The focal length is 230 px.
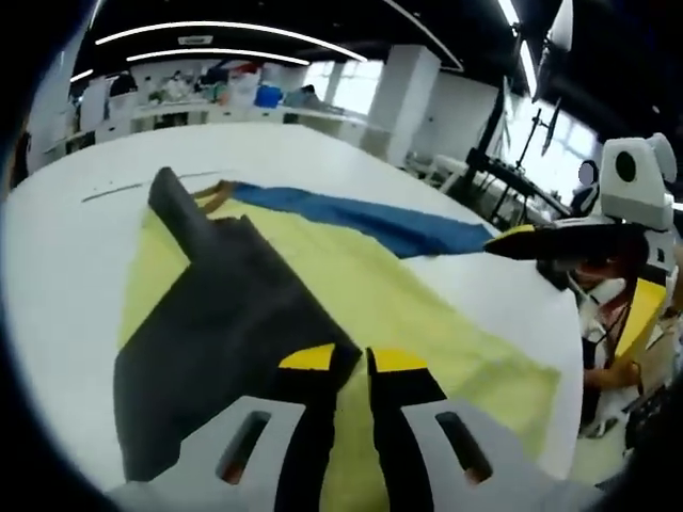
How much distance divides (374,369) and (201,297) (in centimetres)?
11.8

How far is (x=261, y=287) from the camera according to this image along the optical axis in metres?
0.14

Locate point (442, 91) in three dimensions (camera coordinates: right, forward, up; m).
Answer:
(1.783, 3.357, 3.149)

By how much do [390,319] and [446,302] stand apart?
6.1 cm

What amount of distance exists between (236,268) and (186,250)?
0.05 meters

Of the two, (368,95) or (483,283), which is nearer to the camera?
(483,283)

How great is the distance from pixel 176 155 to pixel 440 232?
19.81 inches

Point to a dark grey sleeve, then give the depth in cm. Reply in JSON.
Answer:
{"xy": [224, 309], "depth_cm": 12.5}

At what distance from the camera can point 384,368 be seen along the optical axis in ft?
0.29

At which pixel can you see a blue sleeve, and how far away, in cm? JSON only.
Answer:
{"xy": [374, 219], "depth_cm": 26.2}

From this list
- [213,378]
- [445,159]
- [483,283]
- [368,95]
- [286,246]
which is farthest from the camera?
[368,95]

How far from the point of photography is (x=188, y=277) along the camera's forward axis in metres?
0.13

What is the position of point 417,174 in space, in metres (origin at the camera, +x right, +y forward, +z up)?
(0.934, 2.970, 1.089)

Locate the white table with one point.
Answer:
[64,245]

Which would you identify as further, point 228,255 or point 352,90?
point 352,90

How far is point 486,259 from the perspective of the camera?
0.29 metres

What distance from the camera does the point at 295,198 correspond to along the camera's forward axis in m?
0.26

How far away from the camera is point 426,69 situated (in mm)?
2820

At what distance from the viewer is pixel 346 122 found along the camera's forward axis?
2483 millimetres

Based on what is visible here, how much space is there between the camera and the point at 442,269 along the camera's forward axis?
0.24 meters
